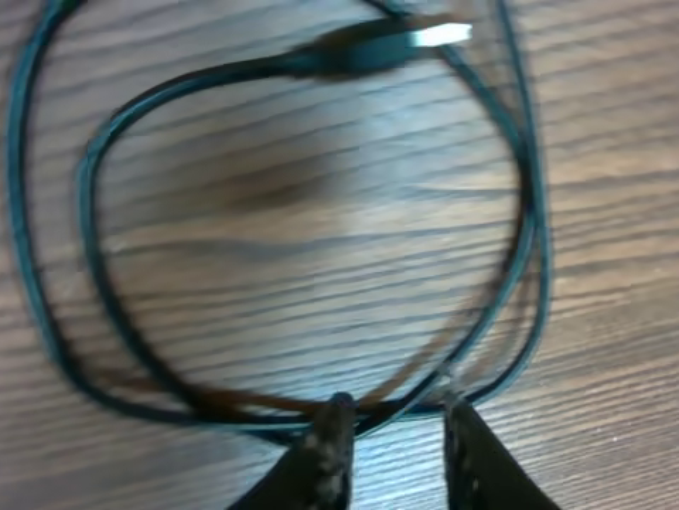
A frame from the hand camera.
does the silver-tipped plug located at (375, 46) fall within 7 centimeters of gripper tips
No.
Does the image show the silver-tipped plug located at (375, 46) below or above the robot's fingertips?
Above.
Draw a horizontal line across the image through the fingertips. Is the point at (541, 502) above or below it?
Below.
